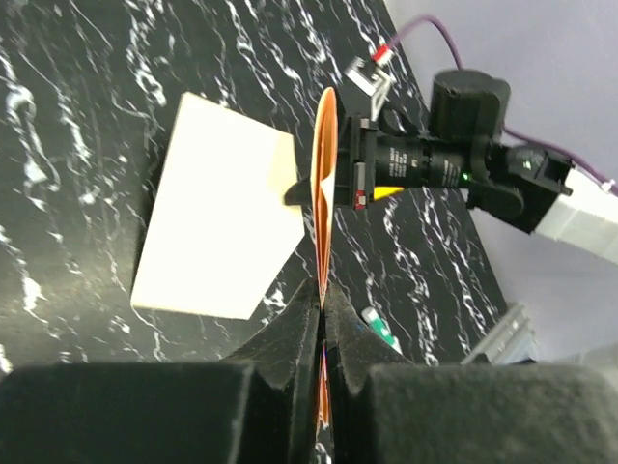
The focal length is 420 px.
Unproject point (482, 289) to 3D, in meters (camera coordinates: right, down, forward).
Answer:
(0.335, 0.111, 0.788)

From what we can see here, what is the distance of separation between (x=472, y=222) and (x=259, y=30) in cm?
53.2

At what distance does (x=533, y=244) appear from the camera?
79.4cm

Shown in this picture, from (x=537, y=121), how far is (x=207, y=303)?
2.125 ft

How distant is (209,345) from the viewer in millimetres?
448

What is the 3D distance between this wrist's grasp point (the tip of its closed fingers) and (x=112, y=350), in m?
0.32

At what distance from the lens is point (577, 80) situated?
664mm

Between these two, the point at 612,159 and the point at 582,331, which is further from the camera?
the point at 582,331

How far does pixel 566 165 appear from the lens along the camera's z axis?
388 millimetres

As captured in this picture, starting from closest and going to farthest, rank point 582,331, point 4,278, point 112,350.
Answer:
point 4,278, point 112,350, point 582,331

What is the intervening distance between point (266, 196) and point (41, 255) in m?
0.22

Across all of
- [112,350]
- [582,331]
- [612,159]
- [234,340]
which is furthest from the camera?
[582,331]

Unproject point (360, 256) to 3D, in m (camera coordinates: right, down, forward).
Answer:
(0.077, 0.036, 0.614)

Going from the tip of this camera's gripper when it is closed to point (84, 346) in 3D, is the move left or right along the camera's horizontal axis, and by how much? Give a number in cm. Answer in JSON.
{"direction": "left", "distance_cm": 20.6}

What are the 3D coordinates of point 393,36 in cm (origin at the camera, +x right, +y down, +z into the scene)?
(16.7, -38.5, 81.5)

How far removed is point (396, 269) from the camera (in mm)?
655

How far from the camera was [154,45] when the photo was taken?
0.50 m

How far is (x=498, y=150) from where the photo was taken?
411 millimetres

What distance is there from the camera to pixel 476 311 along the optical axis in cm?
76.0

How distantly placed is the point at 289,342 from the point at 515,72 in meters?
0.81

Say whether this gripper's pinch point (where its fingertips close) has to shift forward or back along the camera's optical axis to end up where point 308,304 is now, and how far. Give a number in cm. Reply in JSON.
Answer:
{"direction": "back", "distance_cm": 3.5}

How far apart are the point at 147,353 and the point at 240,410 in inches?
16.39

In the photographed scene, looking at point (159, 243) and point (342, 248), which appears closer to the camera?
point (159, 243)

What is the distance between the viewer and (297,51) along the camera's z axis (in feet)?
2.11

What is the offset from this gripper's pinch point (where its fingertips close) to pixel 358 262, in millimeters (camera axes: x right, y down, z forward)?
(69, 25, 460)

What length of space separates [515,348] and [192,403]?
0.91 metres

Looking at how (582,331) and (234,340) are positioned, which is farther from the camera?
(582,331)
